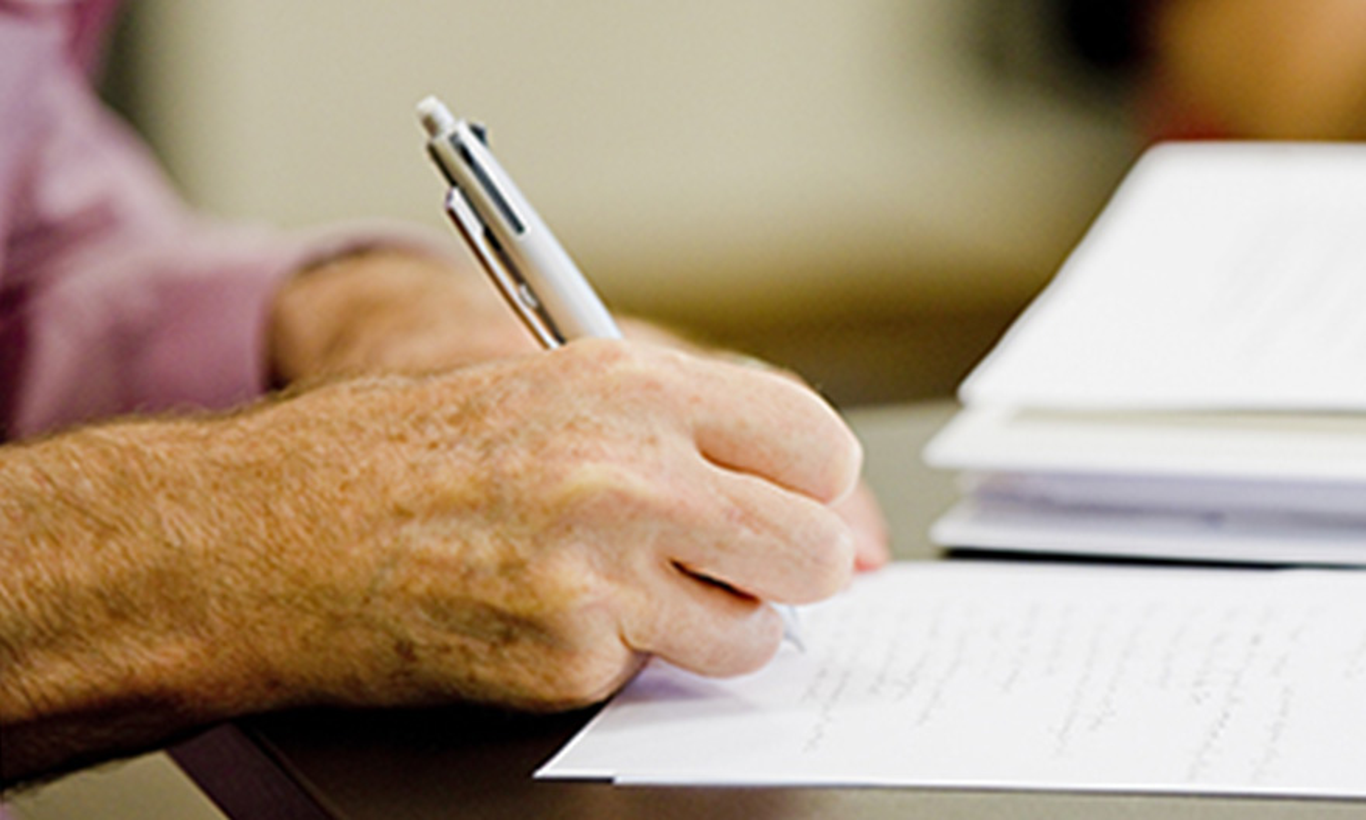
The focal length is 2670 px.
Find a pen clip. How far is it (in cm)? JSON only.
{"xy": [502, 271], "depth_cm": 55.4}
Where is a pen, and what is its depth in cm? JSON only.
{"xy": [520, 246], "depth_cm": 54.9}
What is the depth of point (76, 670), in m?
0.535
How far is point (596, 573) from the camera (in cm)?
51.6
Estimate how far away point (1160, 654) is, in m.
0.537
